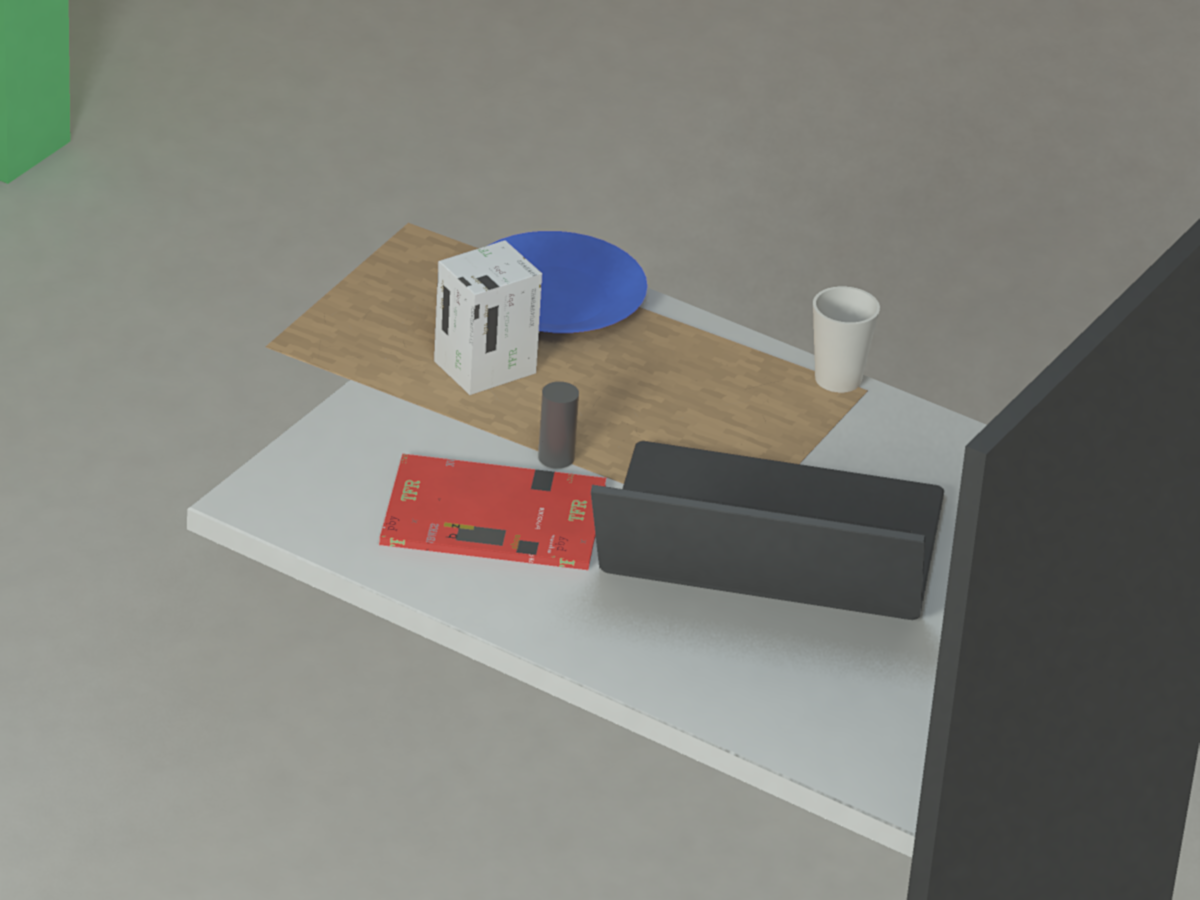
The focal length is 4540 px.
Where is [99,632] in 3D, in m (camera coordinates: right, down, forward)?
(-0.616, 0.224, 5.580)

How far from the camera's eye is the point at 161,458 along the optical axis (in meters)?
5.878

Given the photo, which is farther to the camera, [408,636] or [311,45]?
[311,45]

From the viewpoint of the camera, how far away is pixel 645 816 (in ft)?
17.580

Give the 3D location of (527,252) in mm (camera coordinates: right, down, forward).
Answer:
(-76, -208, 4769)

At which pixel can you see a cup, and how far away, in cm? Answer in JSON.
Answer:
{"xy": [843, 336], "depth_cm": 456.6}

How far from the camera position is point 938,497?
4.460m

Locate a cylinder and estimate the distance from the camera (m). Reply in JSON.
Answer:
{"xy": [558, 424], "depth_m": 4.451}

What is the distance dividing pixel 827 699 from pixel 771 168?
7.876ft

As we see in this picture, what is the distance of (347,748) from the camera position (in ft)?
17.808

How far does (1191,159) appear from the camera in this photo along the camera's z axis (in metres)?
6.616

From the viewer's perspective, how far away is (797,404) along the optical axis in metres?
4.595

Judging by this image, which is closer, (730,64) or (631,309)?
(631,309)

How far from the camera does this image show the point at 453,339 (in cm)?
456.9

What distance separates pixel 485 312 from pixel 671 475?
0.253 meters

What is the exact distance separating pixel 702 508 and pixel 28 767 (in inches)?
57.80

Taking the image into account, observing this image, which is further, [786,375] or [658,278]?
[658,278]

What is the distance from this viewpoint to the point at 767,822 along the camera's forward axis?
5362 mm

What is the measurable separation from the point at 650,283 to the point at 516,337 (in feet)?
5.627
